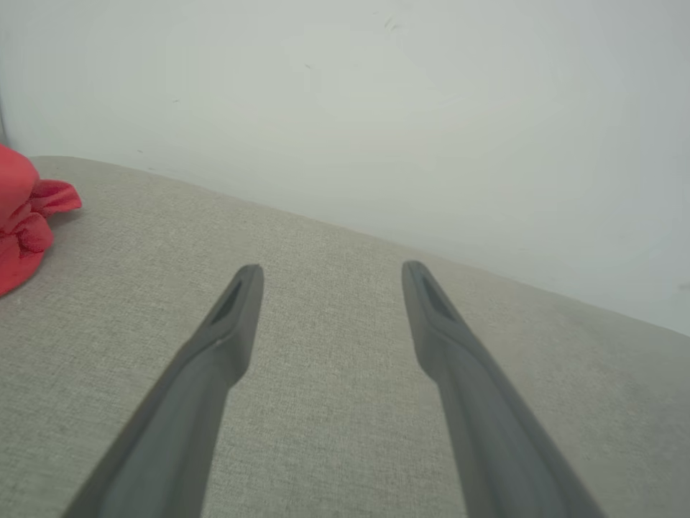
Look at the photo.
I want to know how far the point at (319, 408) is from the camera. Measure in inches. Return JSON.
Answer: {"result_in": 9.5}
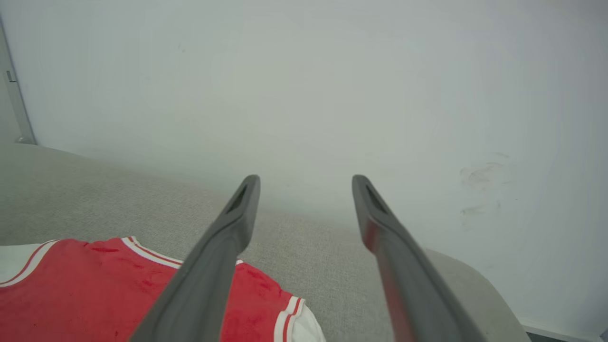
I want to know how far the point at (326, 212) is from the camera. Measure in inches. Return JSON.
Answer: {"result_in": 25.0}
